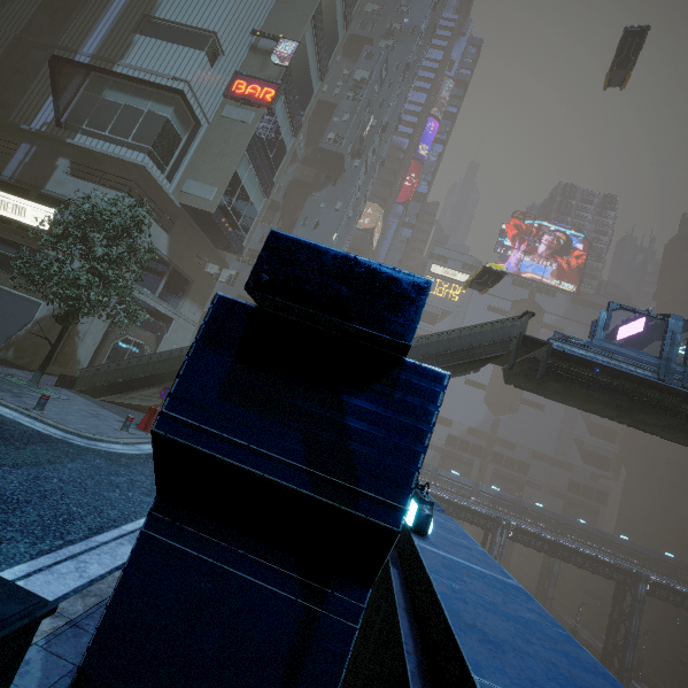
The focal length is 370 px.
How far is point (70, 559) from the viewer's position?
193 inches

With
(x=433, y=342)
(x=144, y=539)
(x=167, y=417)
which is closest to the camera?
(x=167, y=417)

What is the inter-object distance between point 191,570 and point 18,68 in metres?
32.8

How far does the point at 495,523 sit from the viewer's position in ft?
129

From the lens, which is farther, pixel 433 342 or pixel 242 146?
pixel 242 146

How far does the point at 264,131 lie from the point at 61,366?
19888mm

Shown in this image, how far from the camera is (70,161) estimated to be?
20950mm

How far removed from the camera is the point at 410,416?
236 cm

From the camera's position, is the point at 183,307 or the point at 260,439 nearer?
the point at 260,439

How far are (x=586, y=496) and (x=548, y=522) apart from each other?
32532mm

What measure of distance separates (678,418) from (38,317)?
30.0m

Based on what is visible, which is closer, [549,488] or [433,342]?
[433,342]

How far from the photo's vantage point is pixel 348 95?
1664 inches

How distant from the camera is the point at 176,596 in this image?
2.63 metres

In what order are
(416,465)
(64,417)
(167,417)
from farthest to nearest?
(64,417)
(167,417)
(416,465)

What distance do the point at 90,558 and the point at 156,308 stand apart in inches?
908

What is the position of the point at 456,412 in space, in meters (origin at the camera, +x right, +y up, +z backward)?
(24.31, -14.88, -78.79)

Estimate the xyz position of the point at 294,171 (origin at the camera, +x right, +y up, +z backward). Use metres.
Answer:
(-5.81, 20.33, -43.66)

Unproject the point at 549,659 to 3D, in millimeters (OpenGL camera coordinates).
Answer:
(1302, -2000, -2291)

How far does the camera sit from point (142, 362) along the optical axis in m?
17.2

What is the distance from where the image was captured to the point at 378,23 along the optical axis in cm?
4630

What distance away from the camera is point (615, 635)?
119 feet

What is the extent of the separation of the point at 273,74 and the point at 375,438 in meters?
30.0
